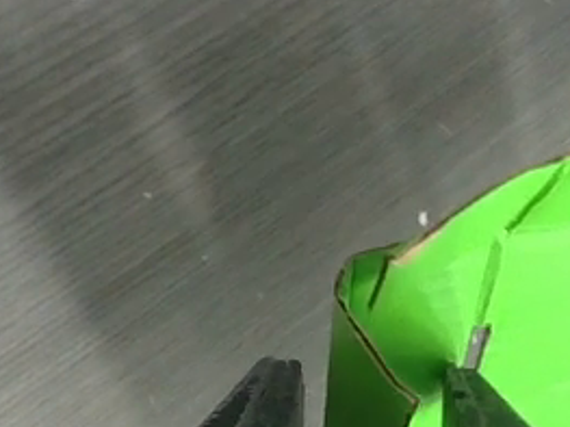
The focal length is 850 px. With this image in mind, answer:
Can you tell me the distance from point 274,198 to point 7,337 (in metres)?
0.078

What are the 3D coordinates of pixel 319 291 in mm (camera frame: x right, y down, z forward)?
(11, 24, 263)

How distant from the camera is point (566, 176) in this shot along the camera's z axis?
0.133m

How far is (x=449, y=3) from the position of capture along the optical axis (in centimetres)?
25.2

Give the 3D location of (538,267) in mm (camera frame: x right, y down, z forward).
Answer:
(43, 9, 141)

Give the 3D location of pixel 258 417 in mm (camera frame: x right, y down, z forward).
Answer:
(-3, 27, 111)

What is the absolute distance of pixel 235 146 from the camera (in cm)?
23.1

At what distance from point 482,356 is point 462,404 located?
39 millimetres

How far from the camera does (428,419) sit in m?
0.141

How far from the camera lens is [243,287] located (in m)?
0.247

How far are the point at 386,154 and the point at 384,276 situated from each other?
126mm

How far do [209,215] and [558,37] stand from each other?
135 mm

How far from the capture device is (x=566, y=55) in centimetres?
28.6

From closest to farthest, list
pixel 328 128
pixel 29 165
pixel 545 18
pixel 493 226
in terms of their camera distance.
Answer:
pixel 493 226
pixel 29 165
pixel 328 128
pixel 545 18

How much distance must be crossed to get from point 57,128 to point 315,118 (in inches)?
2.80

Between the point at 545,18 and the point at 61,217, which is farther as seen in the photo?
the point at 545,18

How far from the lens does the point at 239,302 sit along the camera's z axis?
249 mm

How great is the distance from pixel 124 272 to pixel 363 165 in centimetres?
7.7

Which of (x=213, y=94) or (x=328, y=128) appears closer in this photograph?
(x=213, y=94)

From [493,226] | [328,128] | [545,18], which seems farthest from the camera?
[545,18]

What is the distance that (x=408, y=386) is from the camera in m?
0.145

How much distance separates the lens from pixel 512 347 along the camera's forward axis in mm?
152
